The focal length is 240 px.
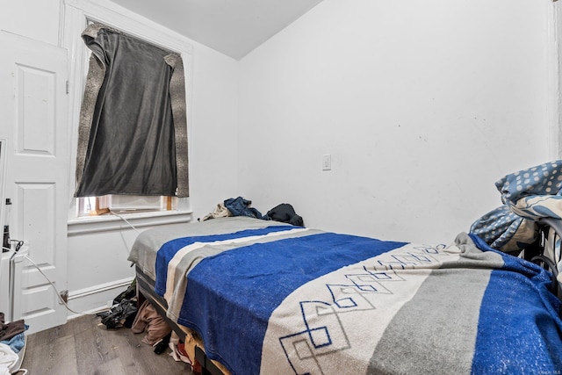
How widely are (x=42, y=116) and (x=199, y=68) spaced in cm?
147

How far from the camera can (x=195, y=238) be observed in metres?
1.44

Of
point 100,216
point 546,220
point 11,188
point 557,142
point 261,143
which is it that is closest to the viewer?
point 546,220

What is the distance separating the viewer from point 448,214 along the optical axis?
1.37 m

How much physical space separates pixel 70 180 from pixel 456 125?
269 cm

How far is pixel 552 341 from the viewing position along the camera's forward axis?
467mm

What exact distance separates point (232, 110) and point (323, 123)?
136 centimetres

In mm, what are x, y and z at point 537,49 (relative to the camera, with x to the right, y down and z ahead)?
(1197, -643, 1112)

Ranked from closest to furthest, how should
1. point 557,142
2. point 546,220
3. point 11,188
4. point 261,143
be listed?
point 546,220 < point 557,142 < point 11,188 < point 261,143

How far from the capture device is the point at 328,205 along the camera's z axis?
78.5 inches

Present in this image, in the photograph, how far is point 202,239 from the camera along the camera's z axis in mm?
1427

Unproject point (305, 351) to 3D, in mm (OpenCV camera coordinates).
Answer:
(57, 390, 566)

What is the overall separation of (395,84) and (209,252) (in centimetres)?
156

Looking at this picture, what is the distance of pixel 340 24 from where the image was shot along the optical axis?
75.0 inches

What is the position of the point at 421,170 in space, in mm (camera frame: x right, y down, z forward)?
(870, -103, 1474)

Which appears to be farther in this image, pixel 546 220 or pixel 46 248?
pixel 46 248

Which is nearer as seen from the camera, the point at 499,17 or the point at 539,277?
the point at 539,277

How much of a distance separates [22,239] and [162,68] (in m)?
1.75

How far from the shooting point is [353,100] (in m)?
1.82

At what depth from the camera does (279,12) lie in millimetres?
2178

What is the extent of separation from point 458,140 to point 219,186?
2269mm

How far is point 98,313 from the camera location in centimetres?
189

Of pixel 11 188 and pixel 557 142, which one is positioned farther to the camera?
pixel 11 188
